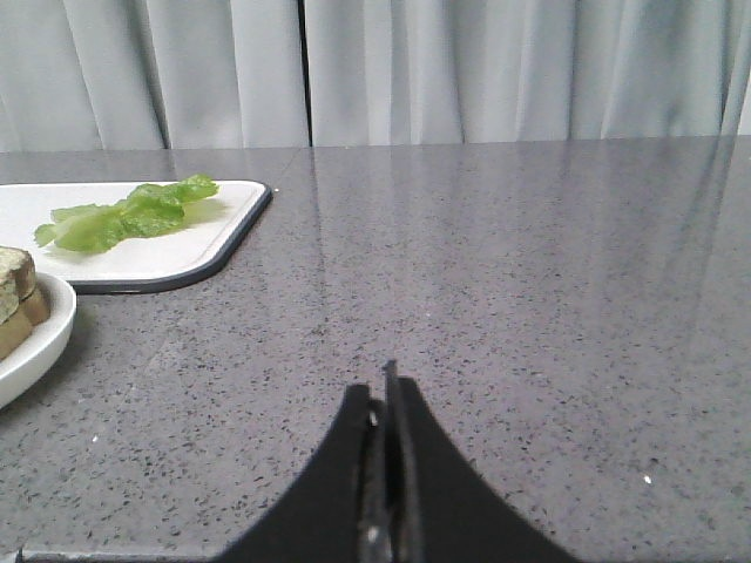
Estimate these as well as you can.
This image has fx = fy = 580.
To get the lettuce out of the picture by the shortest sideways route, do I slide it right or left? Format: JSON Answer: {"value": "left"}
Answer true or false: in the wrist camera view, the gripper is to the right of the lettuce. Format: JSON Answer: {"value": "true"}
